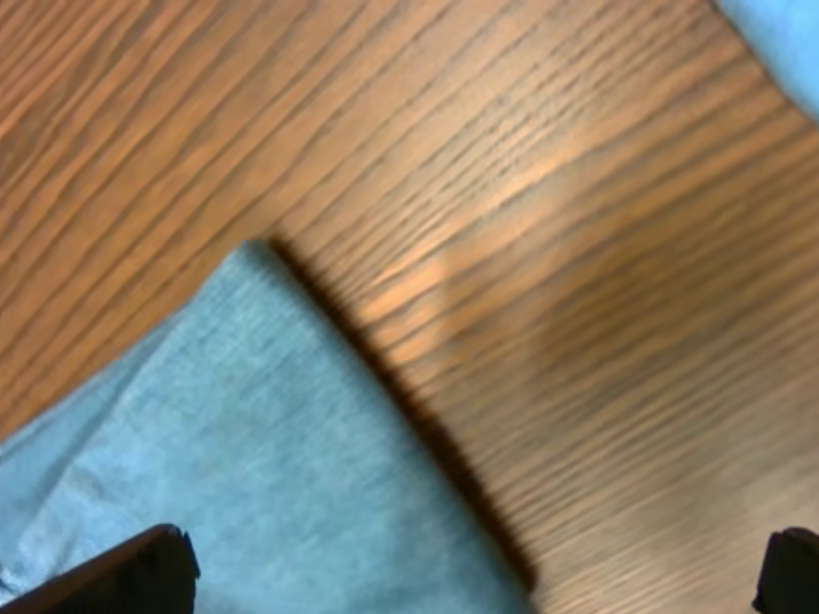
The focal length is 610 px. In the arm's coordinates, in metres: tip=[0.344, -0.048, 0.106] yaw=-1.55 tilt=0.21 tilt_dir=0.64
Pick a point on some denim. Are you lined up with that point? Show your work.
Denim: at (233, 434)
Spot straight below the gripper: (522, 353)
Error right in the image ≈ -0.101 m
Error up in the image ≈ -0.031 m
Image right, in the arm's axes = (cos(yaw), sin(yaw)) = (cos(-1.55), sin(-1.55)) = (0.021, -1.000)
Image up, in the arm's axes = (-sin(yaw), cos(yaw)) = (1.000, 0.021)
Move = error right × image right + error up × image up = -0.101 × (0.021, -1.000) + (-0.031) × (1.000, 0.021) = (-0.033, 0.100) m
Goal = tip + move = (0.344, -0.048) + (-0.033, 0.100) = (0.311, 0.052) m
Distance to move = √((-0.033)² + 0.100²) = 0.105 m
Lined up (within 0.02 m)? 0.105 ≥ 0.02, so no
